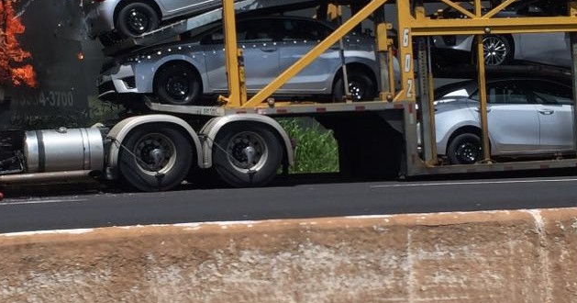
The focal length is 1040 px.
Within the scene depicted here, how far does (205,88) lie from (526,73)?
517cm

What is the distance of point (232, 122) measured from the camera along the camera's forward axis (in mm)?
14080

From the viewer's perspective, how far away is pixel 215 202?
12473mm

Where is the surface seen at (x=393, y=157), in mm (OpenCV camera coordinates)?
(1531, 86, 15365)

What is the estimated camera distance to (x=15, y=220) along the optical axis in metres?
10.8

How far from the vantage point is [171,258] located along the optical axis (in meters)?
4.90

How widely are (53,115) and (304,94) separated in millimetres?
3585

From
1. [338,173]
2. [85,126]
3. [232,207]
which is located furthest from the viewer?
[338,173]

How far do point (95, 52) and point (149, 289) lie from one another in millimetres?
12277

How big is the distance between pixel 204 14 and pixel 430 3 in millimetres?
3683

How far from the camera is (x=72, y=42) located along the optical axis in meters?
16.2

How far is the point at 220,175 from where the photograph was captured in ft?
47.0

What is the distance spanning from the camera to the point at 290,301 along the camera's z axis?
5.08 meters

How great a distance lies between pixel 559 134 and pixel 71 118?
7.28 meters

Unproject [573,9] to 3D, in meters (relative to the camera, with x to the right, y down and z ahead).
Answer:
(4.27, -2.13, 16.01)

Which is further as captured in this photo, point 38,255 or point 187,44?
point 187,44

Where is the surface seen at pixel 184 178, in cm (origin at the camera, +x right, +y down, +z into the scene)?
(-146, 38, 1459)

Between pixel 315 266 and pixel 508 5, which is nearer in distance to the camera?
pixel 315 266

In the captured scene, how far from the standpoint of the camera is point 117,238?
4852mm

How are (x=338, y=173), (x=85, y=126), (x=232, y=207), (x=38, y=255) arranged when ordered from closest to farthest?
(x=38, y=255)
(x=232, y=207)
(x=85, y=126)
(x=338, y=173)

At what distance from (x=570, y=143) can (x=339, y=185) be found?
361 cm

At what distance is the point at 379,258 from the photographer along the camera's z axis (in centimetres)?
525

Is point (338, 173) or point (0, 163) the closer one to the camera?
point (0, 163)
